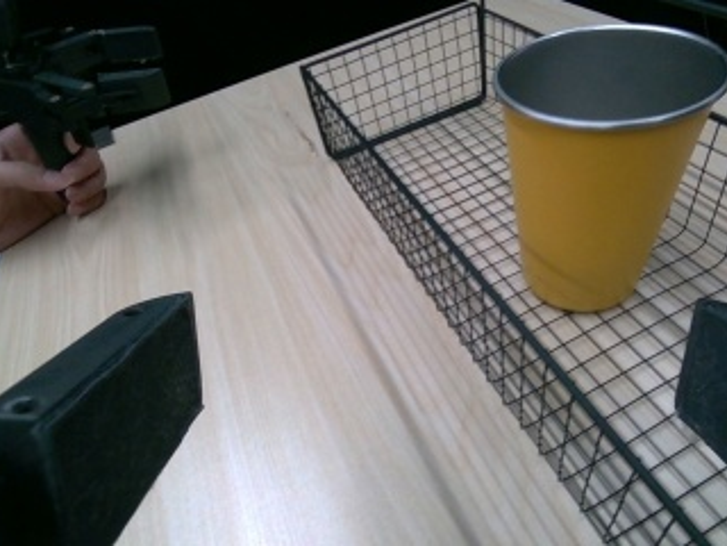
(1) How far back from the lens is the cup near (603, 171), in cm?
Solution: roughly 17.4cm
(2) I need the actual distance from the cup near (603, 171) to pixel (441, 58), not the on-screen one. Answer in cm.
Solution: roughly 37.1cm
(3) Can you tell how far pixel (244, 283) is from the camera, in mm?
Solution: roughly 320mm
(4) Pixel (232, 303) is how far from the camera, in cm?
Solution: roughly 30.9cm
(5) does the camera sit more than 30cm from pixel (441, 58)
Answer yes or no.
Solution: yes
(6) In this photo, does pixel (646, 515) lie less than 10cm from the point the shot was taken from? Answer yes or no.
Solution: no
